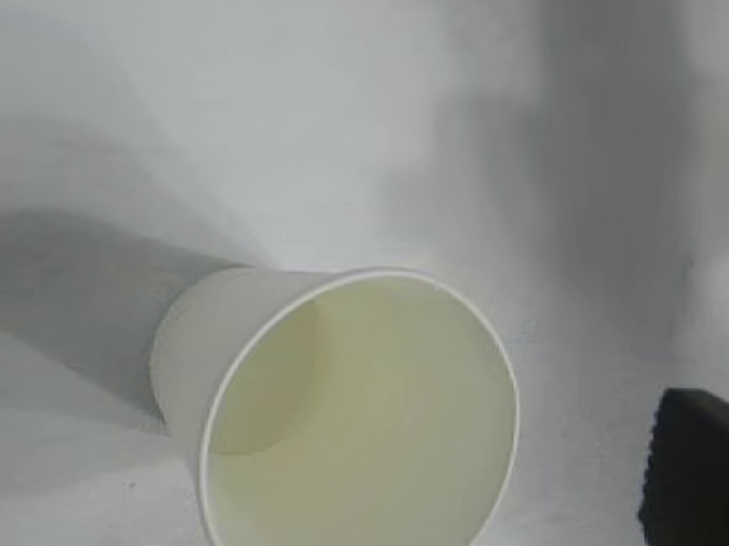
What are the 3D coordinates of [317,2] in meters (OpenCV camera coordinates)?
(-0.013, -0.073, 0.253)

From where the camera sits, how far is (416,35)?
0.269m

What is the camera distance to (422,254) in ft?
0.915

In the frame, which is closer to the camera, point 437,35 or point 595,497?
point 437,35

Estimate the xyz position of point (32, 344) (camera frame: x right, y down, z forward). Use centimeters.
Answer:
(-8.1, 1.7, 22.9)

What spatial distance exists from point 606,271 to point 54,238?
17.5 centimetres

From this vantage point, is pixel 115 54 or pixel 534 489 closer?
pixel 115 54

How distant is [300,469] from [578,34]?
6.23 inches

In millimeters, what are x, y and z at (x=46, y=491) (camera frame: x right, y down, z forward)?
(-79, 54, 236)

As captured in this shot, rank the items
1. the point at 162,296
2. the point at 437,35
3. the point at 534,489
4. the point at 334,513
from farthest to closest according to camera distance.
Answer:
the point at 534,489, the point at 437,35, the point at 162,296, the point at 334,513

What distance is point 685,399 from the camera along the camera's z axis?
11.7 centimetres

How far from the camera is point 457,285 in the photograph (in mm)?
286

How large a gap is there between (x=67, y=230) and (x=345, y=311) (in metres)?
0.073

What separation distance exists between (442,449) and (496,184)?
0.331 ft

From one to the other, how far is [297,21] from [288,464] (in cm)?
11.6

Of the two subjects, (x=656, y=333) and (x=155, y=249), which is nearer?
(x=155, y=249)

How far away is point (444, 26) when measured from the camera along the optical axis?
0.272 metres

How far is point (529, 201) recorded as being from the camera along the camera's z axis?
29.4 cm

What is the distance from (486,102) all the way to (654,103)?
0.066m

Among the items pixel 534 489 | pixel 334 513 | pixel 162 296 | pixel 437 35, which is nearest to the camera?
pixel 334 513

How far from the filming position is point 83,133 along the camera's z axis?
229 mm

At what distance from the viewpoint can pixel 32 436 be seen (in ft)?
0.763

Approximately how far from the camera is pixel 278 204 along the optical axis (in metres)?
0.255
